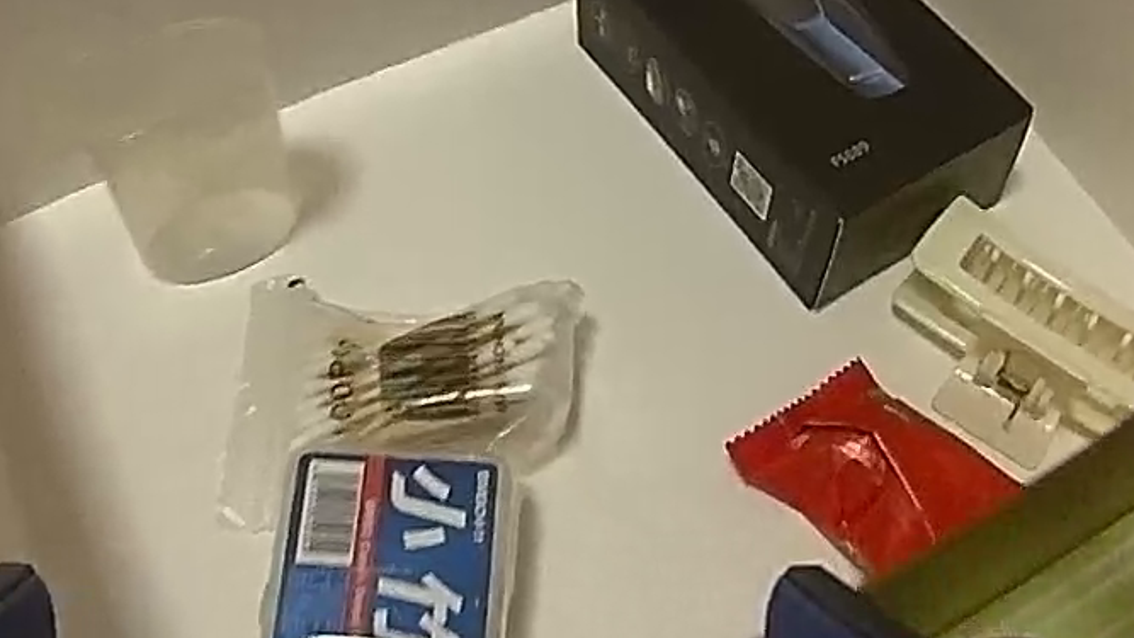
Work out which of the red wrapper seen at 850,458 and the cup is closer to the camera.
red wrapper
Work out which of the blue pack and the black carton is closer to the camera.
blue pack
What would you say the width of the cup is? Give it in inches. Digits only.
2.0
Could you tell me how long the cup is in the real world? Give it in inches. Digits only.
2.9
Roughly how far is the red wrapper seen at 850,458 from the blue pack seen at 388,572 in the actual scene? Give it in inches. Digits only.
4.7
